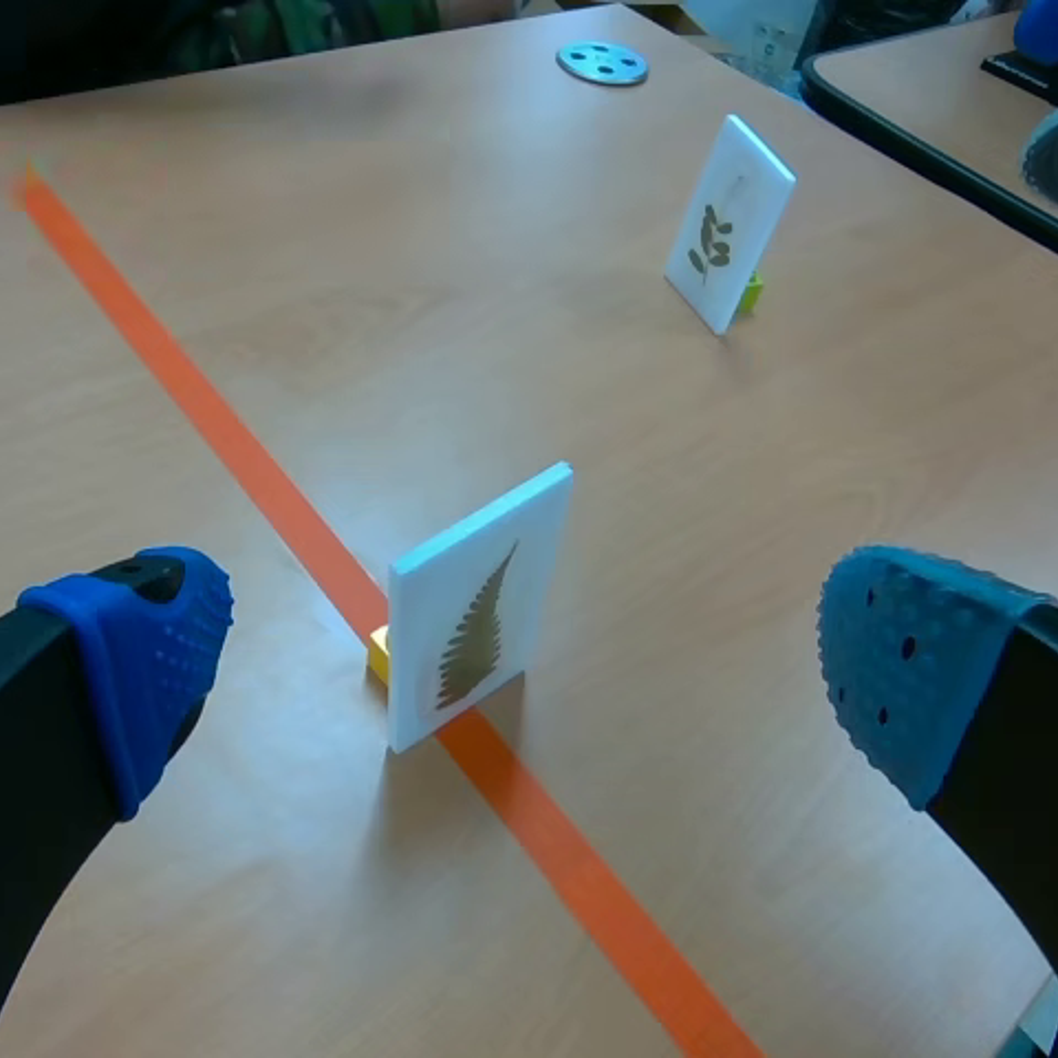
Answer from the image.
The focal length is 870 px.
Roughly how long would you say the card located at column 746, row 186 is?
Around 9.2 cm, longest side.
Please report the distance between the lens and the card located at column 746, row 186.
Somewhere near 45.6 cm.
